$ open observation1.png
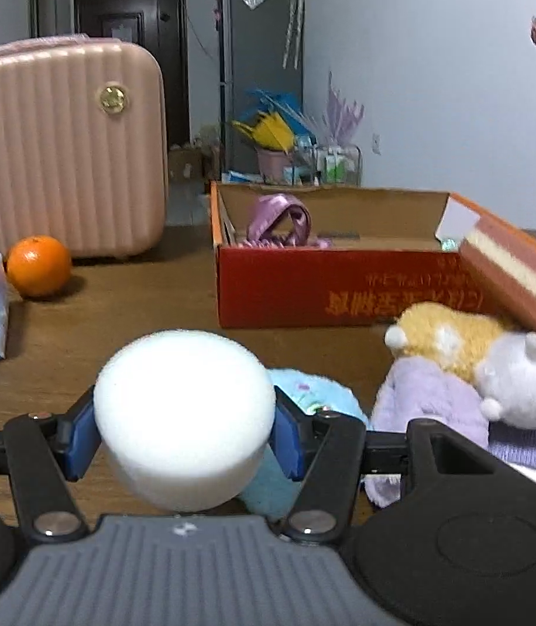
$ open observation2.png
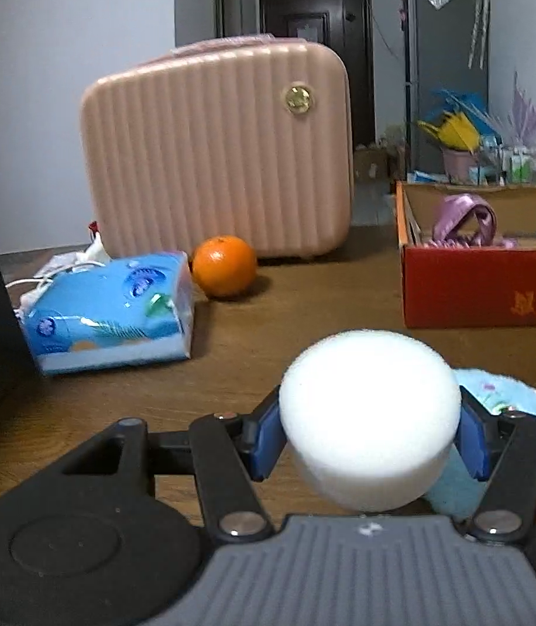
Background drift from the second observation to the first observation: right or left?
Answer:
left
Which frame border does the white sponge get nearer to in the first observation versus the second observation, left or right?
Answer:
left
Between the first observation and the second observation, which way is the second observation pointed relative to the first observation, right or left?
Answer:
left
